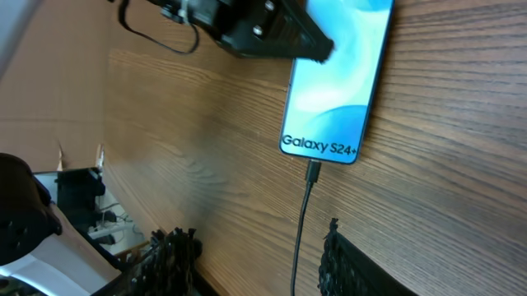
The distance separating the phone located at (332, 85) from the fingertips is 177 millimetres.
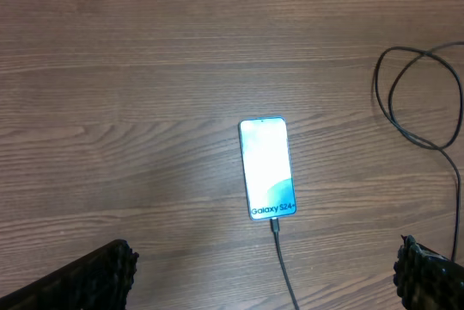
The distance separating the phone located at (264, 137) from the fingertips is 357 millimetres.
